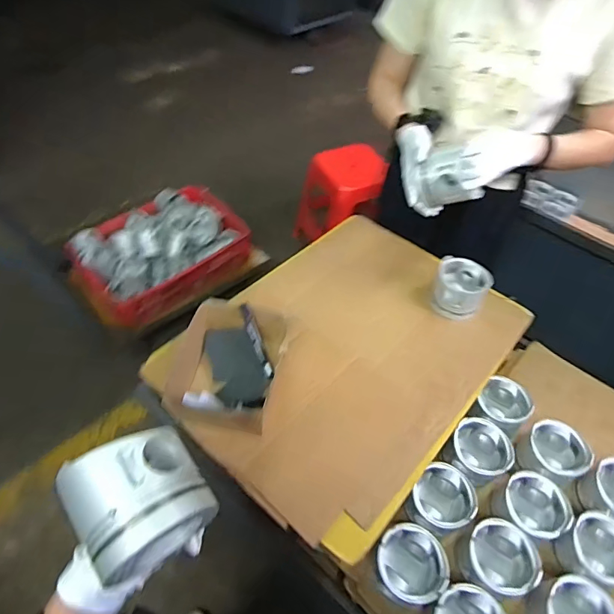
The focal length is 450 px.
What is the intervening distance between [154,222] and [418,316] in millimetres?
1248

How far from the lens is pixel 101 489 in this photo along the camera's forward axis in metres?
0.352

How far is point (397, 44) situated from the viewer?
91.4 cm

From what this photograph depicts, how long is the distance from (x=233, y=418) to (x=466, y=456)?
1.358ft

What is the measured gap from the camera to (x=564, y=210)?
1.798m

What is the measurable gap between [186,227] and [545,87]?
1.318 m

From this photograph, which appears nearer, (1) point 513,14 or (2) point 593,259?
(1) point 513,14

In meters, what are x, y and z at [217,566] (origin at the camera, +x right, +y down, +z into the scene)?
(-0.269, 0.780, 1.345)

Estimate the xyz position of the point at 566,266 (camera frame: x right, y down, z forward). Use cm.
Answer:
(71.5, -11.3, 123.4)

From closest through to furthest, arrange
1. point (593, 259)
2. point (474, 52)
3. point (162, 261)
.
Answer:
1. point (474, 52)
2. point (593, 259)
3. point (162, 261)

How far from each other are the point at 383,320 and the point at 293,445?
329mm

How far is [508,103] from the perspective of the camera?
2.728 feet

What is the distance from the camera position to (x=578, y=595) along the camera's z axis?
2.193ft

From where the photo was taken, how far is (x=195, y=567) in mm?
1350

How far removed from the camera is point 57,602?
39.0 cm

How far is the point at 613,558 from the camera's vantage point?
713mm

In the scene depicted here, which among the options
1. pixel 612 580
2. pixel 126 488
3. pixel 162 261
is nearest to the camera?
pixel 126 488

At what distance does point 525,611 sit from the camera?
69.1 centimetres

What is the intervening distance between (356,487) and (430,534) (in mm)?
131

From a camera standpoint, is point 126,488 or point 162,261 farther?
point 162,261

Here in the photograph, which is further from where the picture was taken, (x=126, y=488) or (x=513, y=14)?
(x=513, y=14)

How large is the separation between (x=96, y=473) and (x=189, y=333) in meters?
0.452

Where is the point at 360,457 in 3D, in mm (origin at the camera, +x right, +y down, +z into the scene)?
(89, 249, 741)
